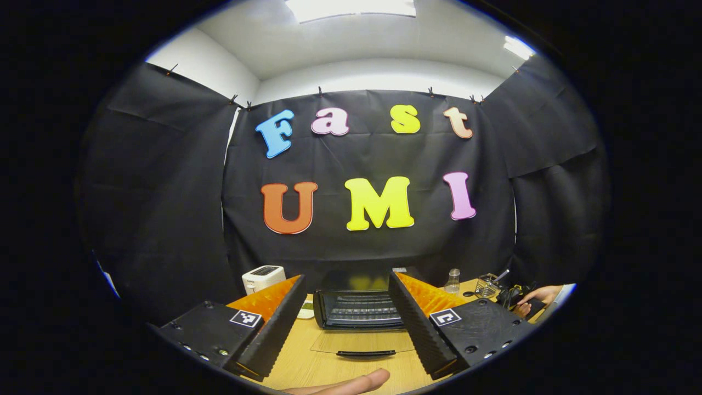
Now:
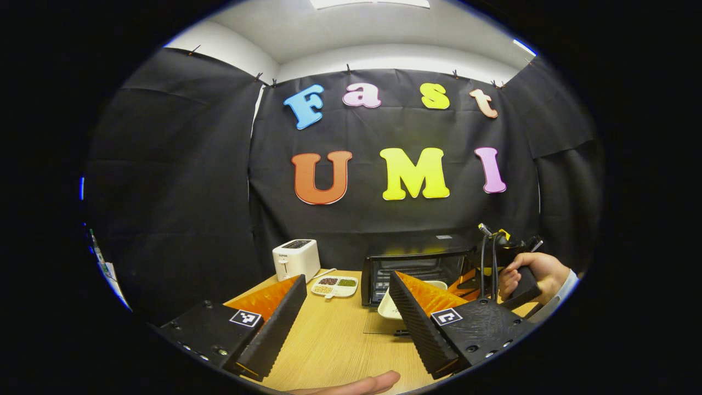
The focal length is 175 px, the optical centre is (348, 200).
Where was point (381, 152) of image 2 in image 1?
[346, 183]
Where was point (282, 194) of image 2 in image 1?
[253, 222]
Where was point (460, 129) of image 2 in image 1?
[430, 153]
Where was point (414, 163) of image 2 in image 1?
[379, 194]
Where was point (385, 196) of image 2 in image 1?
[348, 227]
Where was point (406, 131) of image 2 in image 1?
[372, 160]
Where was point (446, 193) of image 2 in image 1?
[411, 222]
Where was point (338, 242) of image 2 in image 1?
[304, 268]
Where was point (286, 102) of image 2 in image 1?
[258, 128]
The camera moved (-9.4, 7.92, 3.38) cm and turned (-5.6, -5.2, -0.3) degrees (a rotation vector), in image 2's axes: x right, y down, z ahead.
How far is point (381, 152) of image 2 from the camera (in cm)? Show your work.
Match in image 1: (346, 183)
Lens distortion: too large to triangulate
Depth ≈ 80.3 cm
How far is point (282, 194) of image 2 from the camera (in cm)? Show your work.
Match in image 1: (253, 222)
Lens distortion: too large to triangulate
Depth ≈ 82.8 cm
